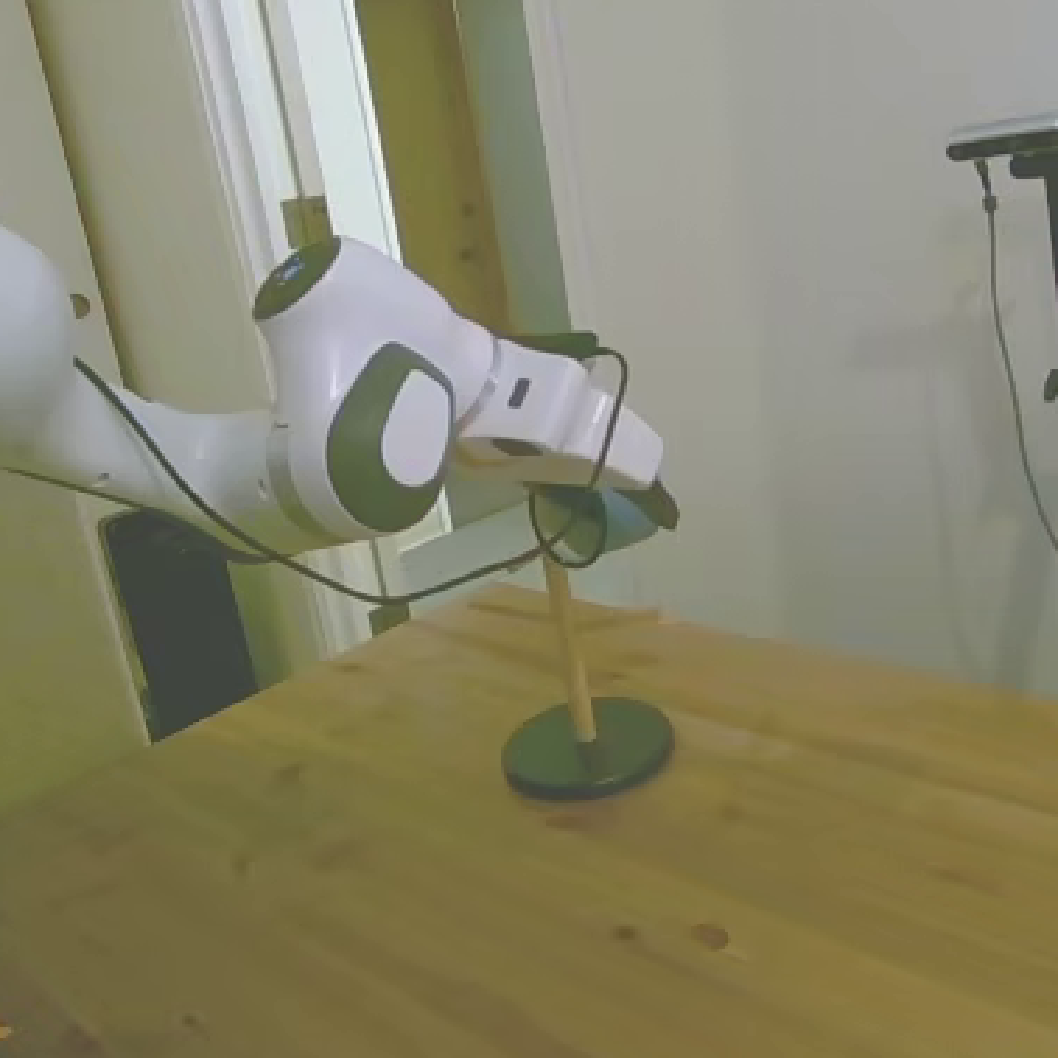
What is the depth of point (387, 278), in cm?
65.3
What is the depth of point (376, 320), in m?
0.64
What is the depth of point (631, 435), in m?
0.73
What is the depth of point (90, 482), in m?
0.61
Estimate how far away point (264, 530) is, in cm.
65.6
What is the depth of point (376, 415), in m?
0.61
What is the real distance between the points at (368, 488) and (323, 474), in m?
0.03
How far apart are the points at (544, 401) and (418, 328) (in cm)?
9.2
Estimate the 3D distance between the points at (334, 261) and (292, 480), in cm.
12.7
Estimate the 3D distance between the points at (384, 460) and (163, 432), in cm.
14.0
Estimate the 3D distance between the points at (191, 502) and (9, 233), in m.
0.22
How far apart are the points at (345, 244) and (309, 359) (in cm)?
7.3
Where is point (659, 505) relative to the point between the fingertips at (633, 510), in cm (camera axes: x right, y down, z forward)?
2.0, -0.7, -5.6
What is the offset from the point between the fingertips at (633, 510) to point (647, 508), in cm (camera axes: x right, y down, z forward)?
1.2, -0.5, -6.3
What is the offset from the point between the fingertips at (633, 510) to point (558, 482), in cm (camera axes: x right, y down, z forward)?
-6.0, -2.3, -1.1
